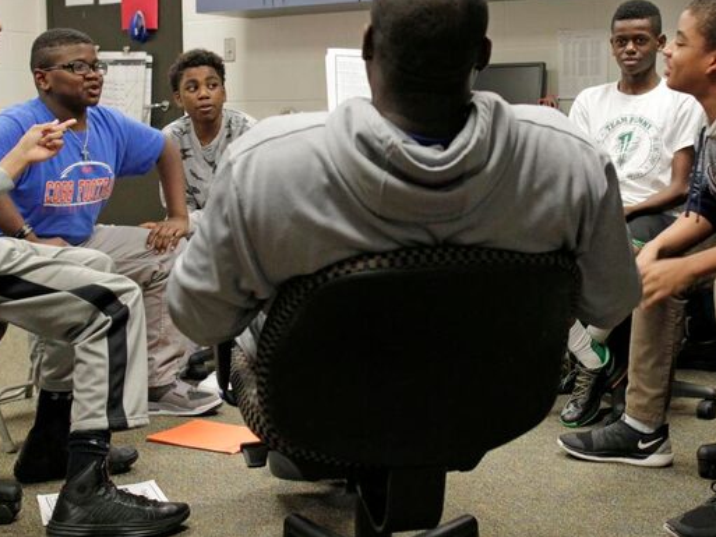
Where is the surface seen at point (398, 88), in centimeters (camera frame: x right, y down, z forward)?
(5, -23, 136)

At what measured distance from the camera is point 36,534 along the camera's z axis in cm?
220

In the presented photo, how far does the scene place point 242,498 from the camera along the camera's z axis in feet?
7.83

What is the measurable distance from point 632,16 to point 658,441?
54.1 inches

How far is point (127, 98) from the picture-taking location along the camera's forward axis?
5269 millimetres

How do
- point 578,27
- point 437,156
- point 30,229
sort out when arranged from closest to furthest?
point 437,156, point 30,229, point 578,27

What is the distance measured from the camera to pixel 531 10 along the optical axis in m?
4.31

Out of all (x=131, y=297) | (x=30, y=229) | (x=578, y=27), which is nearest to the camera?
(x=131, y=297)

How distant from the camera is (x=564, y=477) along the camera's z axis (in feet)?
8.23

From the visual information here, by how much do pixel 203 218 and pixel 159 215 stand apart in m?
3.64

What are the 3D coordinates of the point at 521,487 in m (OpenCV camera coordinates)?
(0.37, 0.50, 2.44)

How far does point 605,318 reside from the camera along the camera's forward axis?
1.57 m

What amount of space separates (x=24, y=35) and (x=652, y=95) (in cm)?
358

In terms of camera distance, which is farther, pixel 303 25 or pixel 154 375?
pixel 303 25

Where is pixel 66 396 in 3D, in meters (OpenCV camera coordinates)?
(-0.70, 0.31, 2.55)

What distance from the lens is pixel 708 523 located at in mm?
2086

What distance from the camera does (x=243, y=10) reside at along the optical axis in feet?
15.5

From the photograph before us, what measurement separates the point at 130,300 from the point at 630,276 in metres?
1.14

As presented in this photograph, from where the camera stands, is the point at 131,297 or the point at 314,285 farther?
the point at 131,297

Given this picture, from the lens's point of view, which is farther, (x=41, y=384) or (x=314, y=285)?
(x=41, y=384)

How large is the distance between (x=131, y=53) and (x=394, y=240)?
4297mm

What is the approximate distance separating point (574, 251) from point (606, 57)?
2.92 m

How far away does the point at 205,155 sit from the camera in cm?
358
